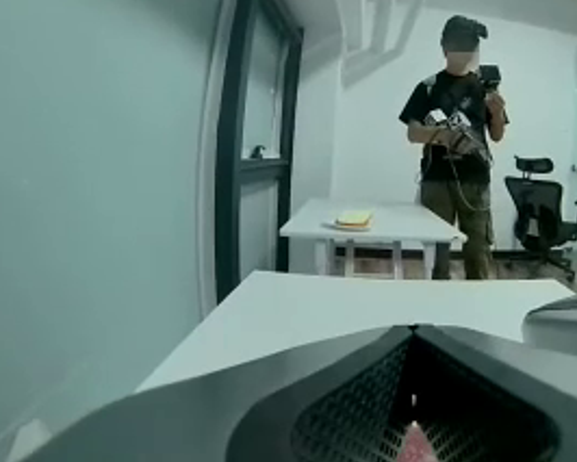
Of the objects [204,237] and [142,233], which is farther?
[204,237]

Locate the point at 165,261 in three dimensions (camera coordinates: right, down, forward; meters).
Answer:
(-0.378, 0.097, 1.079)

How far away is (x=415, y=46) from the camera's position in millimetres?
2635

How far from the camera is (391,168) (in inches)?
114.75

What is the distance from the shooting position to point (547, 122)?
2420 mm

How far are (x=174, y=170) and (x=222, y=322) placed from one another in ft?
2.325

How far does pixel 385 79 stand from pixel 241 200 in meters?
2.014

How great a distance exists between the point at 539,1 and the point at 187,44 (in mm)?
3533

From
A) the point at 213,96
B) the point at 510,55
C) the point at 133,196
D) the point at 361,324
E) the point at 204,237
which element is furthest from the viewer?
the point at 510,55

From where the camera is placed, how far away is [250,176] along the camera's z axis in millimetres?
1686

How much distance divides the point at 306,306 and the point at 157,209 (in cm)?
65.0

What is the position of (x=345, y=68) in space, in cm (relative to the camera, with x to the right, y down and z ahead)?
(46.8, -152.7, 285.7)

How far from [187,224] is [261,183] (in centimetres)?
76.6

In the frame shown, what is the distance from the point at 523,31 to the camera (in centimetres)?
229.3

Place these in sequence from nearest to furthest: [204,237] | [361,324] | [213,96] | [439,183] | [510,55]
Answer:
[361,324] < [213,96] < [204,237] < [439,183] < [510,55]

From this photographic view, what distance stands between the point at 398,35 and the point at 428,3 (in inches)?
22.58

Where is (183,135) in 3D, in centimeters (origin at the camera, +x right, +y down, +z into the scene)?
(-34.3, -28.9, 106.4)

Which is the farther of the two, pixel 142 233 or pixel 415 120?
pixel 415 120

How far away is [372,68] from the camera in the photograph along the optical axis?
2.790m

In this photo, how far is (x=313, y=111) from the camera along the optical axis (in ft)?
6.572

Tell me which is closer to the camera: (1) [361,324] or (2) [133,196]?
(1) [361,324]

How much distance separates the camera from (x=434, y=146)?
1.499 m

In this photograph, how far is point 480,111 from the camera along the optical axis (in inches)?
54.41
